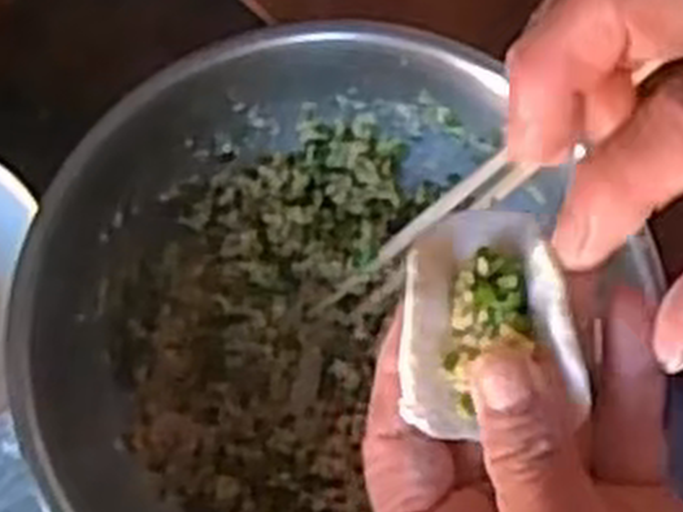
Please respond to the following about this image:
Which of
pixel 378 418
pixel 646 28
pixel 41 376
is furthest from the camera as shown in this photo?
pixel 41 376

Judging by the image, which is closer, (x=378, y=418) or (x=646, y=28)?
(x=646, y=28)

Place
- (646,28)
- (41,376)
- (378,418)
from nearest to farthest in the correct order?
(646,28)
(378,418)
(41,376)

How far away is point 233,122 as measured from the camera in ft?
2.009

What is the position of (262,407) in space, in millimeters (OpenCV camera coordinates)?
(-39, 74, 632)

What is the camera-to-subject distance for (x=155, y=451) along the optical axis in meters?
0.622

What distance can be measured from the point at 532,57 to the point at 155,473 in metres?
0.381

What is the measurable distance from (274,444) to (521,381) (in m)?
0.309

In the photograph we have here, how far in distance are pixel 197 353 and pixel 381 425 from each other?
11.33 inches

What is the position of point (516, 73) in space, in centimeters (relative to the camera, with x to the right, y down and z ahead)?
(4.0, -4.2, 29.4)

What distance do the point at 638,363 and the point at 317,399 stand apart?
313 mm

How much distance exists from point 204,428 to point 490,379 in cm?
32.5

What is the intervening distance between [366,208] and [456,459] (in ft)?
1.021

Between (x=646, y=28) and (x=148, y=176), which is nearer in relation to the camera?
(x=646, y=28)

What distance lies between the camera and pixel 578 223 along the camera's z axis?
28.5 cm

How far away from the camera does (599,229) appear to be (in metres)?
0.284

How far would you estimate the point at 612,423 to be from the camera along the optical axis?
13.37 inches

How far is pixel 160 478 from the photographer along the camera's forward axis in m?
0.618

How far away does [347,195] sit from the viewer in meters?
0.642

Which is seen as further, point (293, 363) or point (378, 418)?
point (293, 363)

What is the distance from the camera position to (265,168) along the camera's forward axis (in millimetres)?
639

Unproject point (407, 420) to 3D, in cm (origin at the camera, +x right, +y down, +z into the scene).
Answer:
(1.7, 4.2, 33.7)

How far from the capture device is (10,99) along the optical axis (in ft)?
2.072
